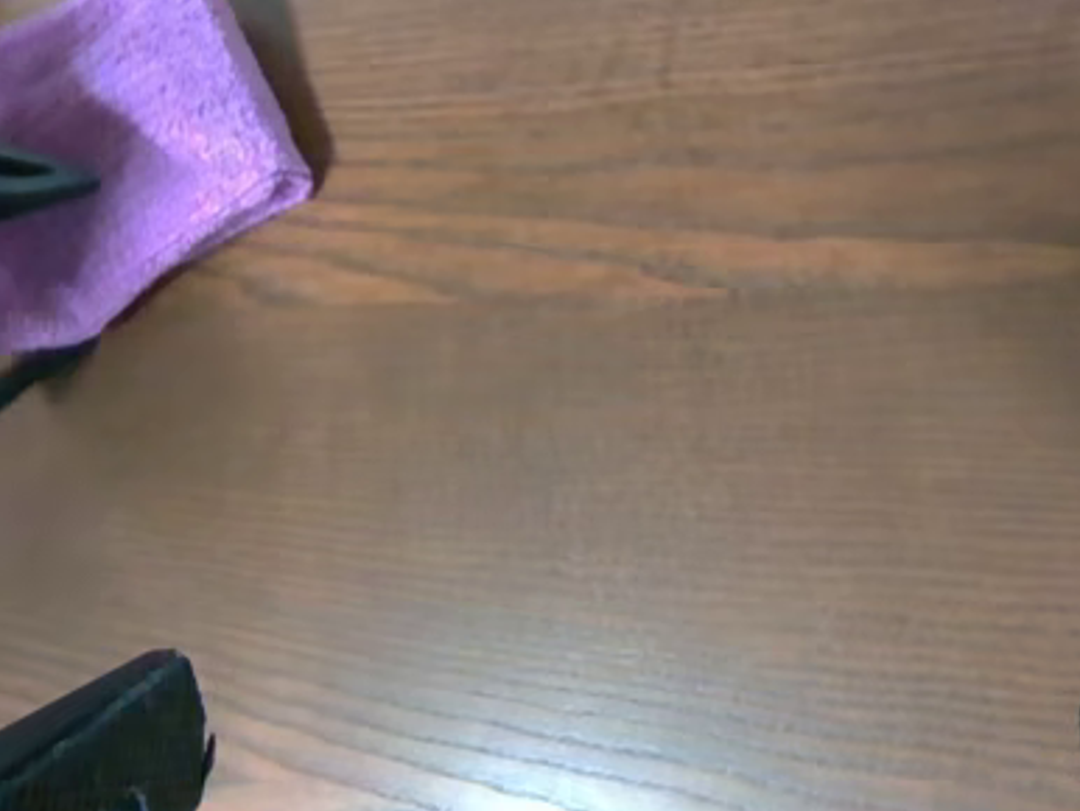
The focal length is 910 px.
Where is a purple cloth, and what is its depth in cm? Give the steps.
Location: (118, 82)
Edge pixels: (24, 21), (157, 277)
Size in the image = sqrt((157 - 24)^2 + (277 - 21)^2) = 288 px
Real size: about 12.3 cm
Distance from the camera = focal length * real size / size in the image = 910 * 12.3 / 288 = 38.9 cm
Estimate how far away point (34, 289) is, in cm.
37.7
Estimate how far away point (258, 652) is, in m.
0.34
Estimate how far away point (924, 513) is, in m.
0.28
